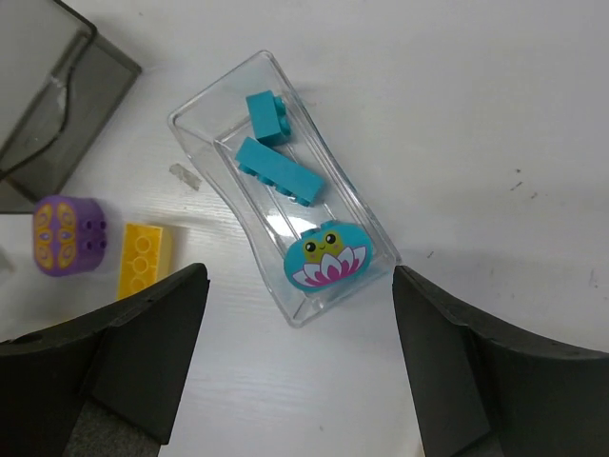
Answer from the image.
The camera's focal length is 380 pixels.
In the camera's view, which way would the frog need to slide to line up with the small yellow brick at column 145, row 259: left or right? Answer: left
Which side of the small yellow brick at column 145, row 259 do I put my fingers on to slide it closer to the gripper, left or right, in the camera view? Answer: left
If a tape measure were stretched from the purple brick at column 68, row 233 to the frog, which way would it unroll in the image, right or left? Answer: right
